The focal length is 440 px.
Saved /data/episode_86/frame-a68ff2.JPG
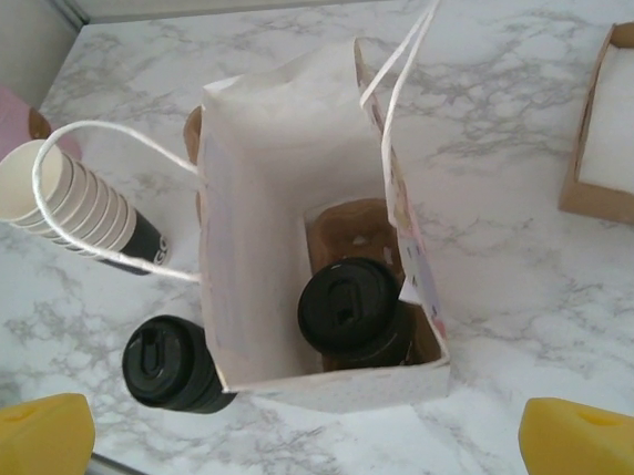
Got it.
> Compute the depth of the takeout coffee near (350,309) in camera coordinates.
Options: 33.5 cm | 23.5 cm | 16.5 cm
33.5 cm
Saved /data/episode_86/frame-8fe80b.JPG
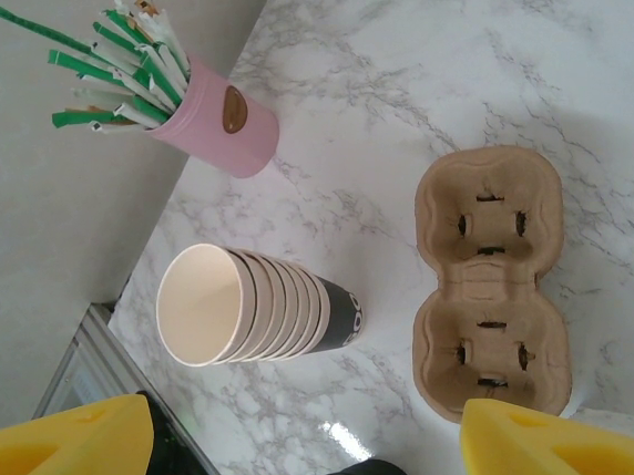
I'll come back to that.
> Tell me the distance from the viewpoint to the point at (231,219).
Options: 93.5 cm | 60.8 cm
60.8 cm
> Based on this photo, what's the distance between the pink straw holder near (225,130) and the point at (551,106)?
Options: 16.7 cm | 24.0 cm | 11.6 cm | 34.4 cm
34.4 cm
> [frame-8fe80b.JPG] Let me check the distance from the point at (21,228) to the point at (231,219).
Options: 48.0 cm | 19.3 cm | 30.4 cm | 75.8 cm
30.4 cm
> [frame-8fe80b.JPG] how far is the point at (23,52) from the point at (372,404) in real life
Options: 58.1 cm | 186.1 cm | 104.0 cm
58.1 cm
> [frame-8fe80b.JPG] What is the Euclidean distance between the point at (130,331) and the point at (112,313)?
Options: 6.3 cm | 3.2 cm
6.3 cm
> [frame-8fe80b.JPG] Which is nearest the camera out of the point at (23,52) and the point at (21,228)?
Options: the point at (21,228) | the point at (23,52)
the point at (23,52)
